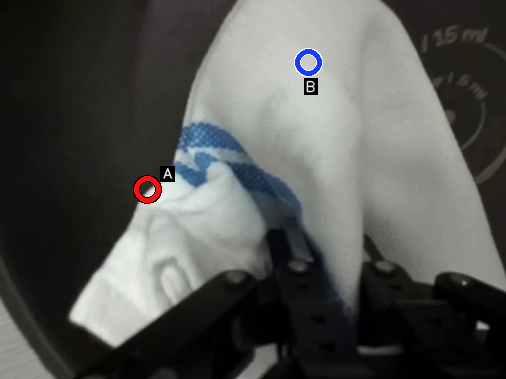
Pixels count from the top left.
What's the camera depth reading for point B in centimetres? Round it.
14cm
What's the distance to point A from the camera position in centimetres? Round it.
18cm
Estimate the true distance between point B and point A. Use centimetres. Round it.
8cm
